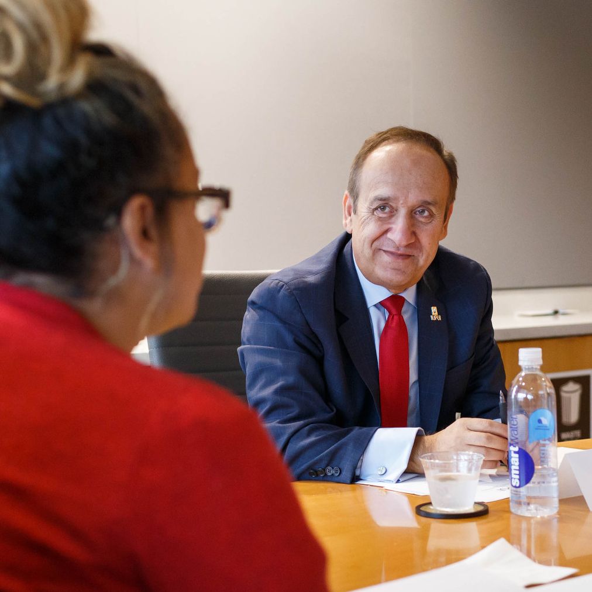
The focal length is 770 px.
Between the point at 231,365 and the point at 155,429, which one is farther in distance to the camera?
the point at 231,365

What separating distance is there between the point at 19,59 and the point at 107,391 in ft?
0.83

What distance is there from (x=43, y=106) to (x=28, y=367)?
192 millimetres

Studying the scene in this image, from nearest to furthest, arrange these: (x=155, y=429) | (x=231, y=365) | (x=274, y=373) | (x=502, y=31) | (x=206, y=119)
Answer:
(x=155, y=429), (x=274, y=373), (x=231, y=365), (x=206, y=119), (x=502, y=31)

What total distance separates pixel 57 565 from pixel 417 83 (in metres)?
3.67

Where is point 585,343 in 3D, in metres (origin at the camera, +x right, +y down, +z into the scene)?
(1.36, 0.22, 3.62)

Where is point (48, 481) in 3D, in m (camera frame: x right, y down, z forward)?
(-0.16, 0.12, 0.49)

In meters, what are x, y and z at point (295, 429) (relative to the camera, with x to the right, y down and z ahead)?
(0.00, 0.26, 1.51)

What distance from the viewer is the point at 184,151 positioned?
2.12 ft

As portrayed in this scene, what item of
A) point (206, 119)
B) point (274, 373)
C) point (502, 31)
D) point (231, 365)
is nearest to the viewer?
point (274, 373)

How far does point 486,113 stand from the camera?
405 centimetres

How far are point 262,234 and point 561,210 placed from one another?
1874mm

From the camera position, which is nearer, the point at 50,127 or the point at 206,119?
the point at 50,127

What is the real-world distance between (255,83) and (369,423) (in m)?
2.15

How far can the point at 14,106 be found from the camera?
564 millimetres

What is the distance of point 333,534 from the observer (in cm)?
108

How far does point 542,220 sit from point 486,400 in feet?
8.67

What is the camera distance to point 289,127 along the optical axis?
3.52 meters

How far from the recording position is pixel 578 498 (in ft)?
4.13

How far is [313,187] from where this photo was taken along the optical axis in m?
3.58

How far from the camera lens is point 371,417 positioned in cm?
171

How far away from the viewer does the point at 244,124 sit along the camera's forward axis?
11.2ft

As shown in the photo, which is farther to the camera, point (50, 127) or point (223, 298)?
point (223, 298)
